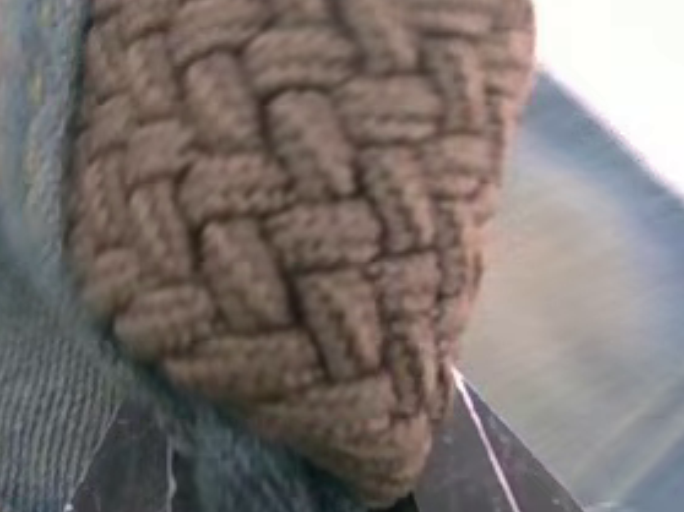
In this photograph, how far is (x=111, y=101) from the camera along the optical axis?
0.213 ft

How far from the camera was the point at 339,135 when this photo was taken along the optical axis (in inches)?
2.47

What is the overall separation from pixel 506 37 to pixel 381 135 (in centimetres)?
1.3

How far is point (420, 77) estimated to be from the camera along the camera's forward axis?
6.5 cm

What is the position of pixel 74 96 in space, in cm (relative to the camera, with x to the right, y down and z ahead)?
(-1.9, -1.1, 6.5)

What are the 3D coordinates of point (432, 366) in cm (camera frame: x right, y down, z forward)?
(0.6, 0.7, 6.6)

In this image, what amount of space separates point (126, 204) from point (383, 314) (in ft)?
0.06

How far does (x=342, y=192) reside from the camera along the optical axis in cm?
6.2

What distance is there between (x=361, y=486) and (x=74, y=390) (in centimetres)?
5.2

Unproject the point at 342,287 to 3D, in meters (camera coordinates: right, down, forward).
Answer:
(0.000, 0.002, 0.062)

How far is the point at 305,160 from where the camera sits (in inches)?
2.44

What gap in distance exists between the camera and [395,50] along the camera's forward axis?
0.06 metres

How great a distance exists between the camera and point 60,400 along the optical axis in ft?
0.35

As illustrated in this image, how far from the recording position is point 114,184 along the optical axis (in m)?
0.06

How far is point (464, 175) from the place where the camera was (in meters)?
0.07

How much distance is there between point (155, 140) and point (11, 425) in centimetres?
5.3

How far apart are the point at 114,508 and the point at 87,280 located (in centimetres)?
1.6
